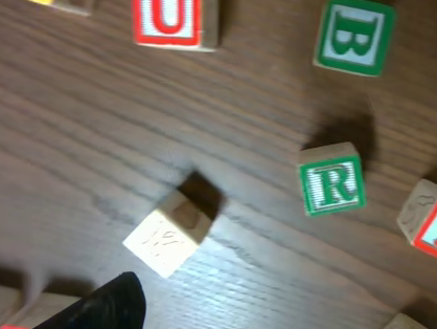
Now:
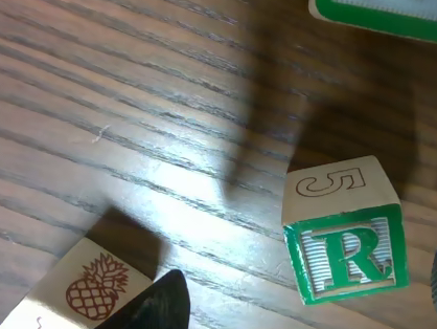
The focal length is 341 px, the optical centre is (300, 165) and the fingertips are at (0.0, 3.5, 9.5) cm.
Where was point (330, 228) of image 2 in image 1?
[322, 167]
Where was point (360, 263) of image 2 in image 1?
[339, 190]
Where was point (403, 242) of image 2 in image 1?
[361, 179]
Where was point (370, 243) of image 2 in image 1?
[344, 178]
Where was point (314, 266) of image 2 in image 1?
[313, 190]
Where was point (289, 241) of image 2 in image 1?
[301, 175]
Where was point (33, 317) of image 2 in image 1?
[157, 221]
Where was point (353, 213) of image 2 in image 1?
[335, 159]
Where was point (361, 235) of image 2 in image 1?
[339, 173]
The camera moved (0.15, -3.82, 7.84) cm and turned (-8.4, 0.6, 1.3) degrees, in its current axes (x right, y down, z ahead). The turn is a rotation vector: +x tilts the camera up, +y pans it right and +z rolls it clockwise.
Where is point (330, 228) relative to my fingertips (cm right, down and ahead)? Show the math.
Same point in image 1: (322, 167)
Lens distortion: small
Corrected for the turn = (322, 167) rotated by (8.4, -0.6, -1.3) degrees = (318, 116)
Disparity in y = 116 - 228 = -112 px
Pixels from centre = 116 - 165 = -49 px
Depth = (focal length × move down - pixels from centre × move ahead) / disparity = (341 × (-3.82) - (-49) × 7.84) / (-112) = (-1302.62 - (-384.16)) / (-112) = -918.46 / (-112) = 8.2 cm
Right of the camera = (x - centre x) × depth / focal length = (330 - 300) × 8.2 / 341 = 0.7 cm
Down from the camera = (y - centre y) × depth / focal length = (228 - 165) × 8.2 / 341 = 1.5 cm
Offset = (right, down, depth) - fingertips = (0.7, 1.5, 8.2) - (0.0, 3.5, 9.5) = (0.7, -2.0, -1.3) cm
Would closing now pinch that exact spot? no
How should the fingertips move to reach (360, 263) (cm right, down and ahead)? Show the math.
Same point in image 1: (339, 190)
Lens distortion: small
Corrected for the turn = (339, 190) rotated by (8.4, -0.6, -1.3) degrees = (335, 139)
Disparity in y = 139 - 263 = -124 px
Pixels from centre = 139 - 165 = -26 px
Depth = (focal length × move down - pixels from centre × move ahead) / disparity = (341 × (-3.82) - (-26) × 7.84) / (-124) = (-1302.62 - (-203.84)) / (-124) = -1098.78 / (-124) = 8.9 cm
Right of the camera = (x - centre x) × depth / focal length = (360 - 300) × 8.9 / 341 = 1.6 cm
Down from the camera = (y - centre y) × depth / focal length = (263 - 165) × 8.9 / 341 = 2.6 cm
Offset = (right, down, depth) - fingertips = (1.6, 2.6, 8.9) - (0.0, 3.5, 9.5) = (1.6, -0.9, -0.6) cm
Would closing now pinch that exact spot? maybe
